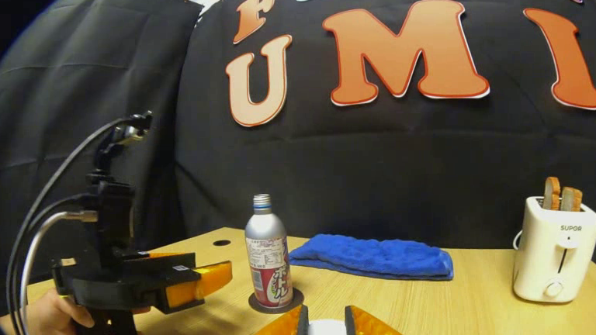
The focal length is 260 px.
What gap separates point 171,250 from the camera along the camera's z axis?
66.7 cm

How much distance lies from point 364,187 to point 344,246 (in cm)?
17.7

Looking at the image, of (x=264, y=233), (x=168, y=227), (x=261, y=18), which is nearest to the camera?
(x=264, y=233)

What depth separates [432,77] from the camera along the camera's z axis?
0.470 m

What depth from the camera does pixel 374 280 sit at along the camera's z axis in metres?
0.429

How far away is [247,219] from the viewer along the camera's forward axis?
0.885 m

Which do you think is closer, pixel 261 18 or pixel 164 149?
pixel 261 18

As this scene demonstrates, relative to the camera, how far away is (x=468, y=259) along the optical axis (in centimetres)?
43.3

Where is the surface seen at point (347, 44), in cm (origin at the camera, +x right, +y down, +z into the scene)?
(12.1, -38.5, 59.3)

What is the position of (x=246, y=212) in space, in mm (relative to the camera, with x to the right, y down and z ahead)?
(-190, 180, 883)

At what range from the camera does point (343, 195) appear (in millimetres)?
655

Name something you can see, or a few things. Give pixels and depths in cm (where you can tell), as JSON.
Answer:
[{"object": "bottle", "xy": [268, 251], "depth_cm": 33.3}, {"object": "white toaster", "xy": [555, 248]}]

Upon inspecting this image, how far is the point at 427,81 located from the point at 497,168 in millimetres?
267

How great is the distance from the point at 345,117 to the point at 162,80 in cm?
97.7

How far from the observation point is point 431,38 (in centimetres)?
44.9

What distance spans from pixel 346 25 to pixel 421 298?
76.1 centimetres

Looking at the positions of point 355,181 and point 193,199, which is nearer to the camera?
point 355,181

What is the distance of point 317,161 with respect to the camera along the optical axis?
0.693 meters
